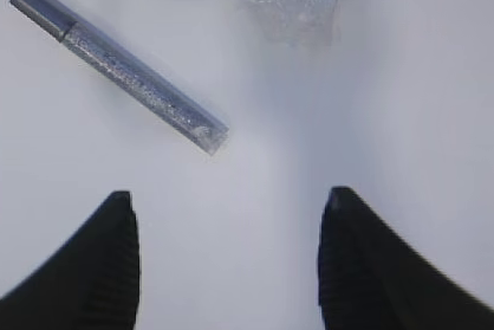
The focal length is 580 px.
Are the gripper fingertips closer than 10 centimeters to the silver pen at (85, 41)?
[A] Yes
[B] No

[B]

